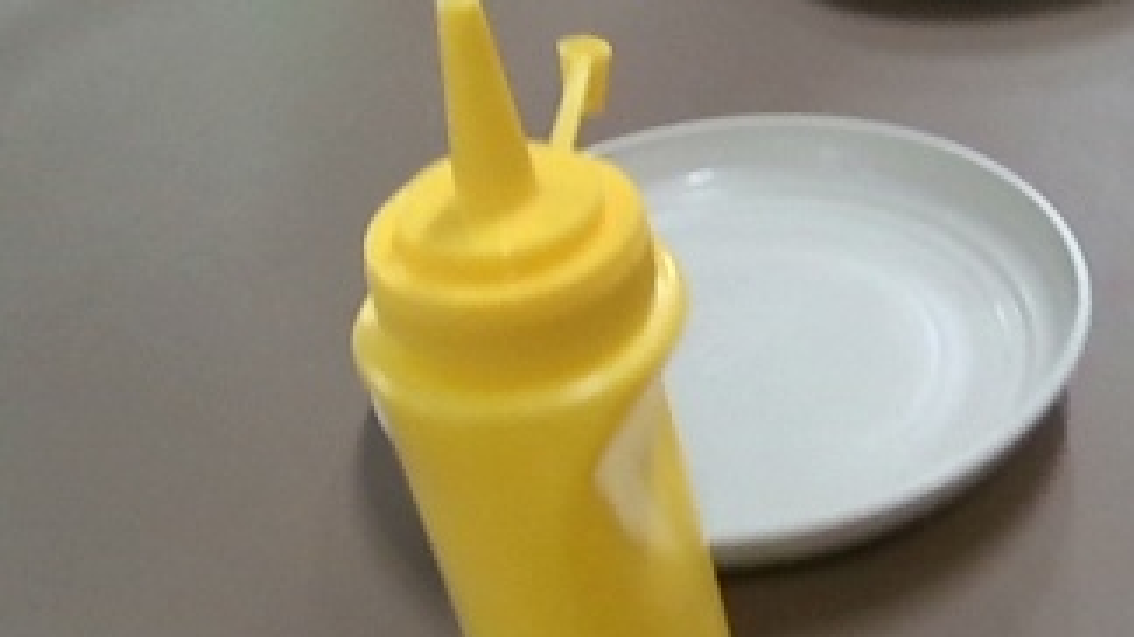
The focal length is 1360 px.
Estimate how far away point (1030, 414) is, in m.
0.319
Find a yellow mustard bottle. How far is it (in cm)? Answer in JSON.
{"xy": [516, 334], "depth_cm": 17.1}
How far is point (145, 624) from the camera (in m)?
0.335
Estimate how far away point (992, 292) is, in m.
0.387
